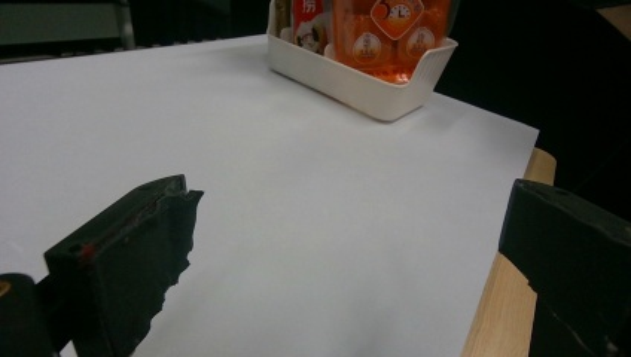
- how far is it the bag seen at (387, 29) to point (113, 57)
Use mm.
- 350 millimetres
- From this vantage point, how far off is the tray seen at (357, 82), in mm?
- 385 millimetres
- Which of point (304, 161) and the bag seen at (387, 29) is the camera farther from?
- The bag seen at (387, 29)
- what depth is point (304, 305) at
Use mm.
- 183 millimetres
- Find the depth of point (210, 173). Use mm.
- 264 millimetres
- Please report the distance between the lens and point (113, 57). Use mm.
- 419 millimetres
